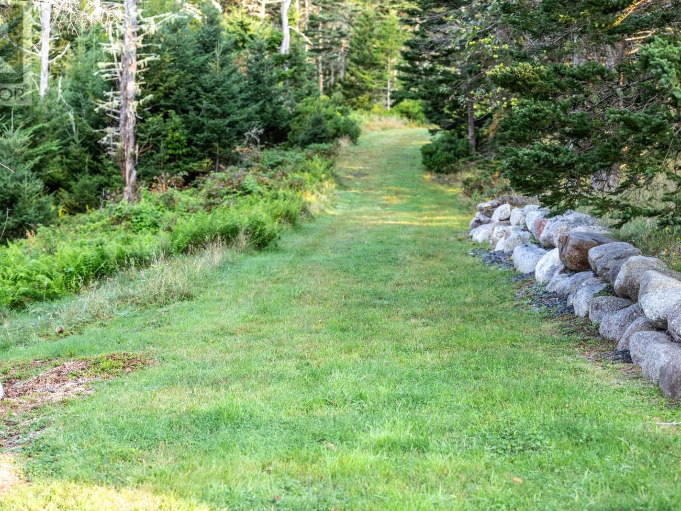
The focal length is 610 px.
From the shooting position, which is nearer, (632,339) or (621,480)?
(621,480)

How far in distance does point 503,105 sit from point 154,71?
1581 cm

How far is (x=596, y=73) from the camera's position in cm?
614

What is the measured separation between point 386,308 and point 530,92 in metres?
3.31

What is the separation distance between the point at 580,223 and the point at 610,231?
47 centimetres

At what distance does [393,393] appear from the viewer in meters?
5.08

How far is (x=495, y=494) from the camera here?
3495mm

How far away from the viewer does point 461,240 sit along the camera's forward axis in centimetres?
1364

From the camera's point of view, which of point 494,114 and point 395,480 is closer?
point 395,480

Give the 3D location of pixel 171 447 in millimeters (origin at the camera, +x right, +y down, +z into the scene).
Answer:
(-1164, 1322, 4188)

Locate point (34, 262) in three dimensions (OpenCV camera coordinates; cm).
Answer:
(-532, 12, 1050)

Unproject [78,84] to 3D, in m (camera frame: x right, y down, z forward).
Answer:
(-9.80, -6.38, 22.63)

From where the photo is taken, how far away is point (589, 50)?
30.5 ft

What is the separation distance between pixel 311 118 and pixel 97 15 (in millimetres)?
18764

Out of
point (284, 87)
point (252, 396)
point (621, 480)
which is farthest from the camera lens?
point (284, 87)

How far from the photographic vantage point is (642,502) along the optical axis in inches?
130

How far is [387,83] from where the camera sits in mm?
50639

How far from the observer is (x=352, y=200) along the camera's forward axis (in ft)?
65.5

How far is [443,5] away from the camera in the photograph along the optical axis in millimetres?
19961

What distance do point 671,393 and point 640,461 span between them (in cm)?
115

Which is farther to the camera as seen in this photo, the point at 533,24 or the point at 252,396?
the point at 533,24

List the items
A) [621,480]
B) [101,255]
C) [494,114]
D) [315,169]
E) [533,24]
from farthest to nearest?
[315,169] > [494,114] > [101,255] > [533,24] > [621,480]

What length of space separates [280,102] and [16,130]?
1281cm
